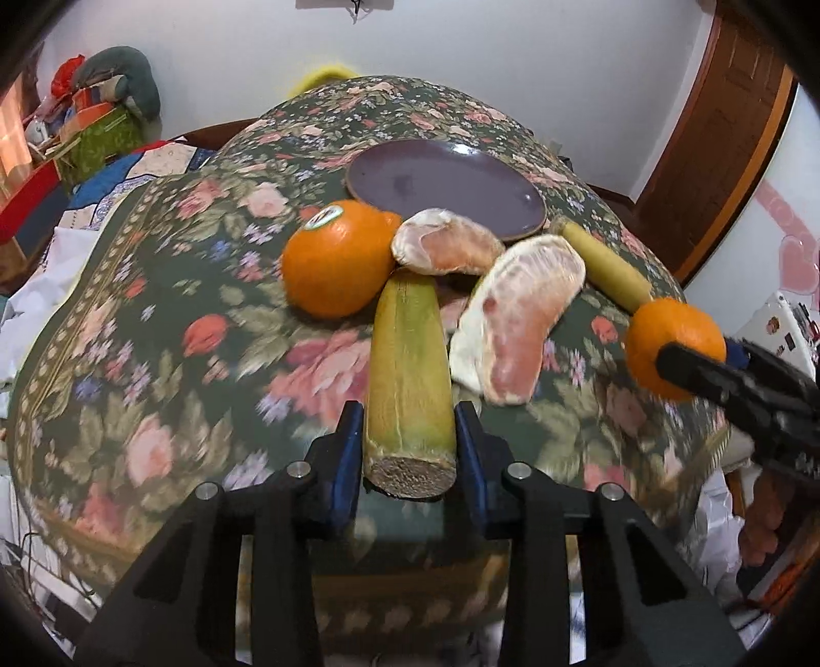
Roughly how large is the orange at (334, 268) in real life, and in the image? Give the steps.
Real size ~ 6.4 cm
Endpoints: (318, 317), (357, 201)
Size in pixels = sqrt((357 - 318)**2 + (317 - 201)**2) = 122 px
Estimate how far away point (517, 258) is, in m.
0.174
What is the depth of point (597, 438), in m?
0.143
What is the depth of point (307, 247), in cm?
14.2
